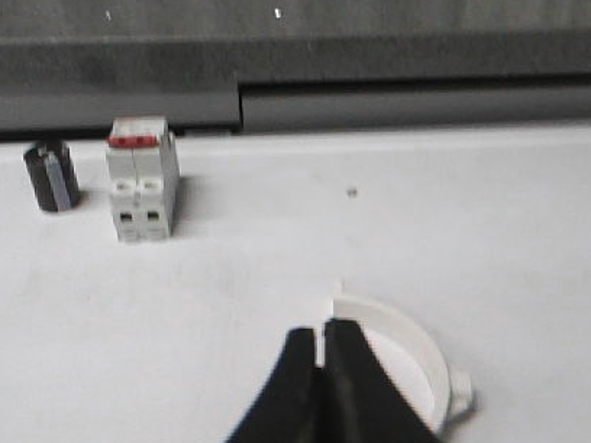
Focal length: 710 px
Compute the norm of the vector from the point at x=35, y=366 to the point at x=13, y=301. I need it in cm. 5.9 cm
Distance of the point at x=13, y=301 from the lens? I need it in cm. 45.4 cm
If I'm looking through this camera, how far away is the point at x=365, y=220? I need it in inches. 20.0 in
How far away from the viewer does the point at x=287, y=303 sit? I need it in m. 0.446 m
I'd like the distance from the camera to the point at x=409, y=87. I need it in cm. 59.8 cm
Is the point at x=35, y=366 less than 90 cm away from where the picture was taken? Yes
